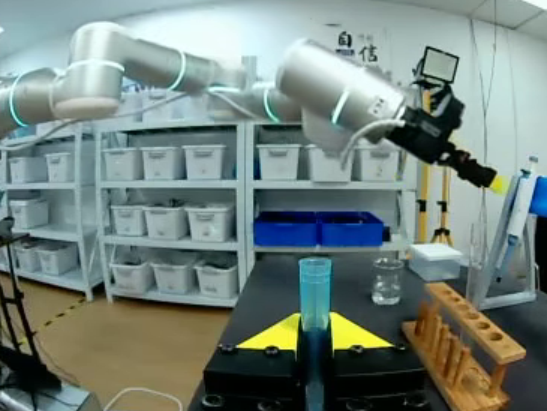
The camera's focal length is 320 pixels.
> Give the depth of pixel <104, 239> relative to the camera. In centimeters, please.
223.7 cm
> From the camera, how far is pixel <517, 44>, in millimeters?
2209 mm
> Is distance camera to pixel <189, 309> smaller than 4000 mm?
yep
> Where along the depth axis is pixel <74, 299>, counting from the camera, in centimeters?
225.0 cm
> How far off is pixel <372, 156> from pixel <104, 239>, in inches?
82.0 in
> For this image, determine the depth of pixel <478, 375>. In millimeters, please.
295 mm
